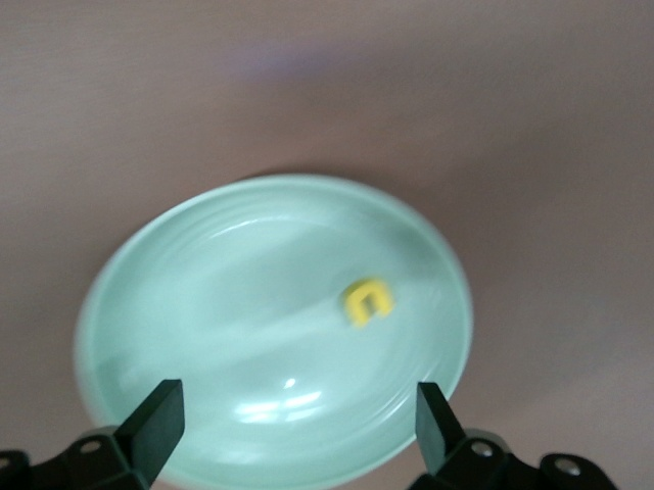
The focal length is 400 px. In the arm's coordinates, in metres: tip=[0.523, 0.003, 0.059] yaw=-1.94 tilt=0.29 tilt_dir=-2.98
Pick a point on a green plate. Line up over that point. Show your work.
Green plate: at (300, 298)
Going straight down, the gripper lands at: (292, 316)
Offset right in the image ≈ 0.004 m
Offset up in the image ≈ 0.011 m
Image right, in the arm's axes = (cos(yaw), sin(yaw)) = (cos(-1.94), sin(-1.94)) = (-0.361, -0.933)
Image up, in the arm's axes = (-sin(yaw), cos(yaw)) = (0.933, -0.361)
Move = offset right · image right + offset up · image up = 0.004 · (-0.361, -0.933) + 0.011 · (0.933, -0.361) = (0.009, -0.008) m
Target = tip + move = (0.523, 0.003) + (0.009, -0.008) = (0.532, -0.005) m
Length of the move = √(0.009² + (-0.008)²) = 0.012 m
Lined up before the move (within 0.02 m)? 0.012 < 0.02, so yes
